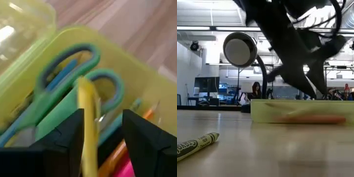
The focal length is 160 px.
the supply box near 163,98 distance from fingertips: 9.5 cm
